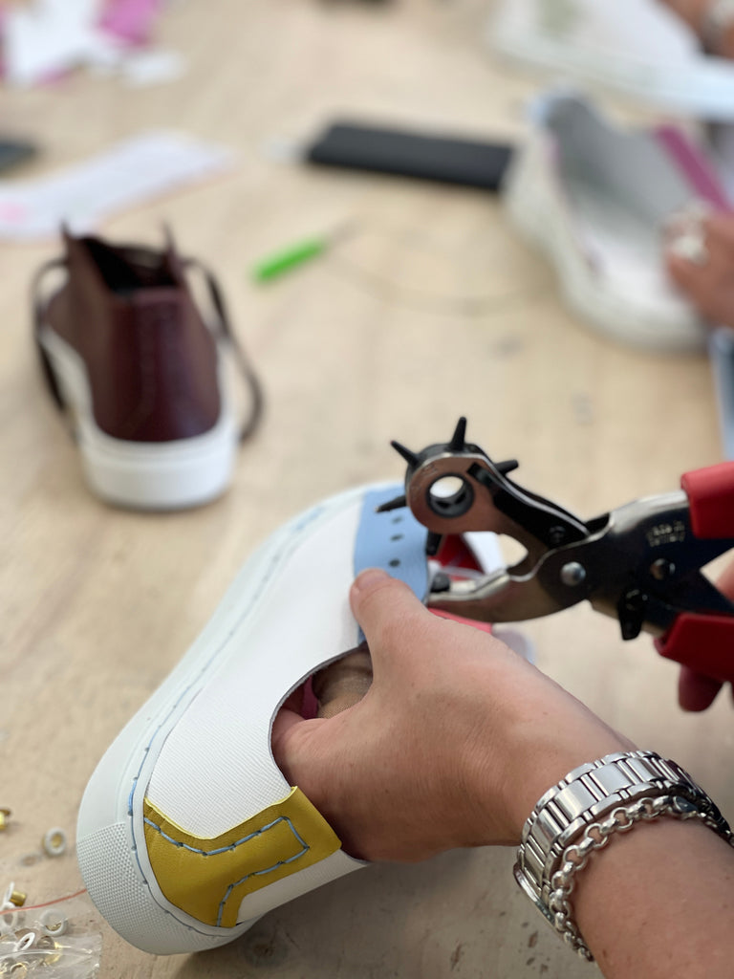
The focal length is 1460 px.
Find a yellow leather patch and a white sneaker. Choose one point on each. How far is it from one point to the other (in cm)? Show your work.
Yellow leather patch: pixel (235, 857), depth ≈ 51.2 cm
White sneaker: pixel (214, 750), depth ≈ 52.9 cm
Difference in the image plane ≈ 3.5 cm
Depth difference = 52.9 − 51.2 = 1.7 cm
Distance = √(difference in the image plane² + depth difference²) = √(3.5² + 1.7²) = 3.9 cm
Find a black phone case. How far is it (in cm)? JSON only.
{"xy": [411, 156], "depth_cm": 111.0}
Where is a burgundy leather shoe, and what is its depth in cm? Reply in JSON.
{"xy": [141, 374], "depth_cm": 69.3}
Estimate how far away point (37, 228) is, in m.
0.97
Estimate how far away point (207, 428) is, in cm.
71.9
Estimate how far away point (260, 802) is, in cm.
51.3
